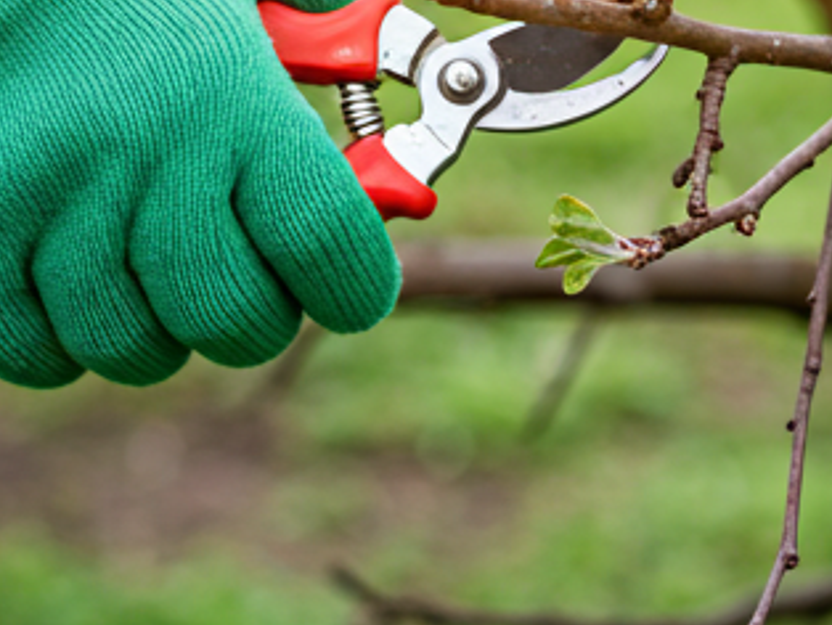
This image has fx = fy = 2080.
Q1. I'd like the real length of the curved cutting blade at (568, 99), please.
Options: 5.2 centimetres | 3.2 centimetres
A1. 5.2 centimetres

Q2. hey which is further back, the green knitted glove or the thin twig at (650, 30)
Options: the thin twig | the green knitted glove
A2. the green knitted glove

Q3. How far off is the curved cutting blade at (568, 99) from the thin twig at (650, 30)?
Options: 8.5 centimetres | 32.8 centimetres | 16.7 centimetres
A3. 8.5 centimetres

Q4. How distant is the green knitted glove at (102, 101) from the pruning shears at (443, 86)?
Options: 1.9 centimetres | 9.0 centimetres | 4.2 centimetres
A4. 9.0 centimetres

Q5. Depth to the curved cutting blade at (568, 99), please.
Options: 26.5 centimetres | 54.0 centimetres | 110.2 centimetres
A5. 54.0 centimetres

